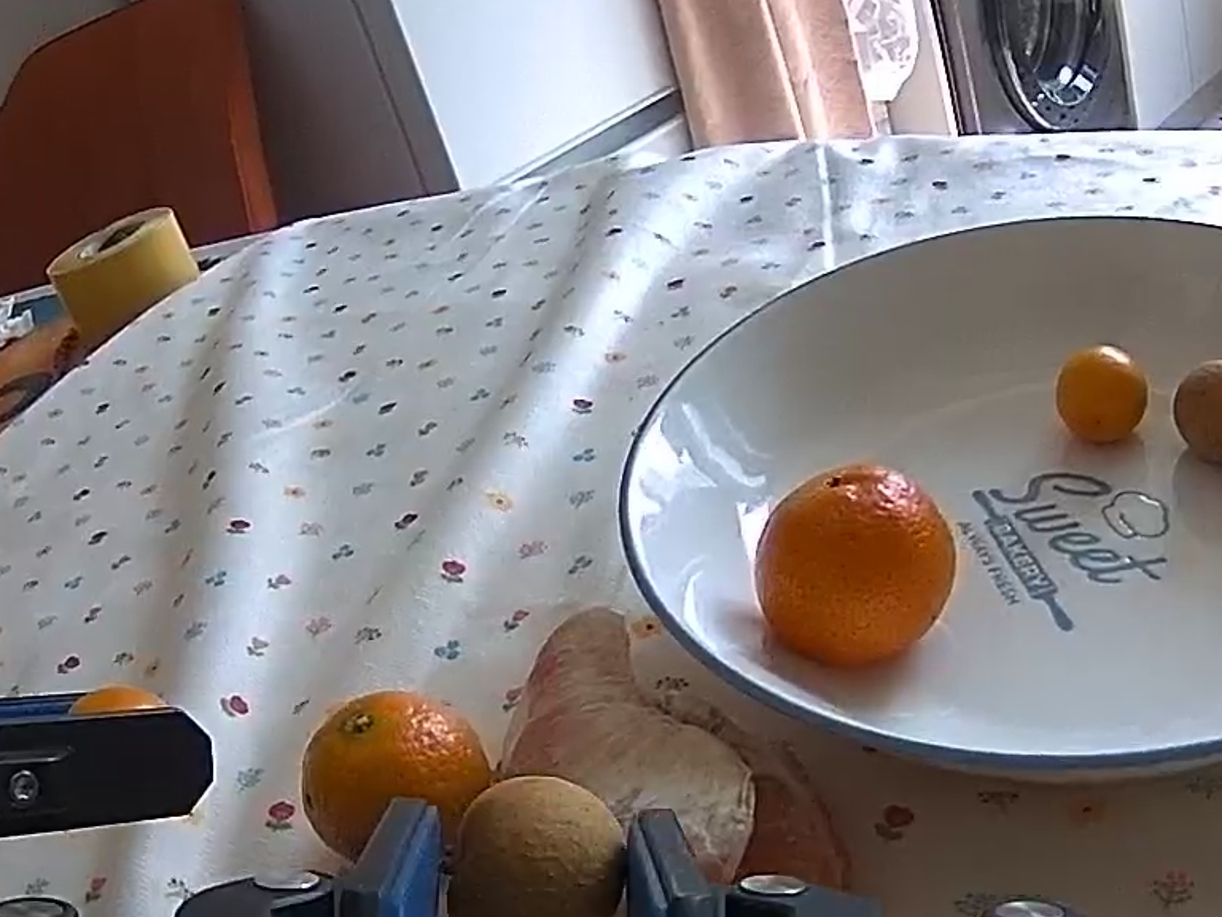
real distance the plate at (1146,610) to the brown fruit at (537,862) (cm) = 17.1
the orange at (855,561) width (real) (cm) = 4.3
the brown fruit at (537,862) distance from lens (cm) = 12.4
the orange at (855,561) depth from viewpoint (cm) = 23.2
the plate at (1146,610) distance to camera (cm) = 23.3
